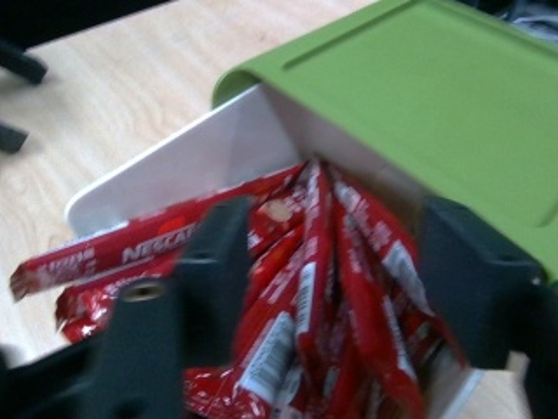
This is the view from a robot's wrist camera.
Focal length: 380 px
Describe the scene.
A white container holding many shiny red Nescafé sachets sits on a light wood-look surface, with a green lid beside its opening. Dark, blurry gripper fingers reach in from the bottom of the view.
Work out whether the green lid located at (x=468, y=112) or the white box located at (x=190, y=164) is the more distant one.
white box
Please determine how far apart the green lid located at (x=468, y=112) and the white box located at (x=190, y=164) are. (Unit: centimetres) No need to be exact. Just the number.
12
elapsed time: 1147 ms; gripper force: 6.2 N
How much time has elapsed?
The elapsed time is 1147 ms.
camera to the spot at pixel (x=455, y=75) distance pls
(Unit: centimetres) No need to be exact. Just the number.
16
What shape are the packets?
Long, narrow sticks
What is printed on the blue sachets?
The sachets are red; one says Nescafé.
